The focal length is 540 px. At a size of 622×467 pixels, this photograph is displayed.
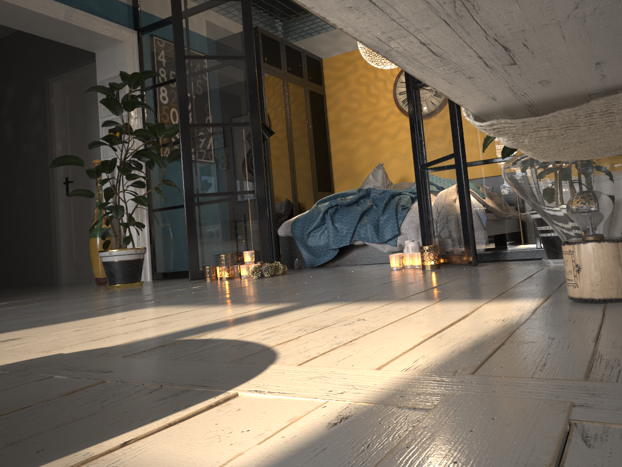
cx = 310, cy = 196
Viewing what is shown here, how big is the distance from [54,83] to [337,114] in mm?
3376

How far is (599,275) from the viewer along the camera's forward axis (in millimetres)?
1384

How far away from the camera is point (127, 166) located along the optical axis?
4.27 meters

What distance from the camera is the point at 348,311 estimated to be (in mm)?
1676

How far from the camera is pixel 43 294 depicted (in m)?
4.20

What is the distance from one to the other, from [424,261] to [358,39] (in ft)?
9.61

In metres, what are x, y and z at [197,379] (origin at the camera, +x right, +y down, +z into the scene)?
(-0.20, 0.32, 0.95)

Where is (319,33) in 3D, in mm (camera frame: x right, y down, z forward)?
(109, -2173, 7173)

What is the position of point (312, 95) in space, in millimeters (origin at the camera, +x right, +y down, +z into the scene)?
(19, -1275, 6791)

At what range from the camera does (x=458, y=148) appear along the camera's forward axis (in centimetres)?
310

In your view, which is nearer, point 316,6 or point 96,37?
point 316,6

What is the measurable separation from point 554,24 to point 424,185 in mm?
3273

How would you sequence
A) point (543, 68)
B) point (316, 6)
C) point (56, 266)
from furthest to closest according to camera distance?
point (56, 266), point (543, 68), point (316, 6)

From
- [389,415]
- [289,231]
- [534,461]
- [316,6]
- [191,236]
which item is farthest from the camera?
[289,231]

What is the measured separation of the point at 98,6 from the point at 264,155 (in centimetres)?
212

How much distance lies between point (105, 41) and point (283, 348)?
457cm

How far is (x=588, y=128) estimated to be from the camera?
677 millimetres

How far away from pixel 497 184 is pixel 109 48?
12.4ft

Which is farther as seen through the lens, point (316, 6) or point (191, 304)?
point (191, 304)

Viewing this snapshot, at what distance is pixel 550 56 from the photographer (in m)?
0.43

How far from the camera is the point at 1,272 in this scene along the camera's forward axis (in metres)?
6.38

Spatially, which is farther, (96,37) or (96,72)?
(96,72)

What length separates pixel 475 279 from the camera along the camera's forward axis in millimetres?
2348
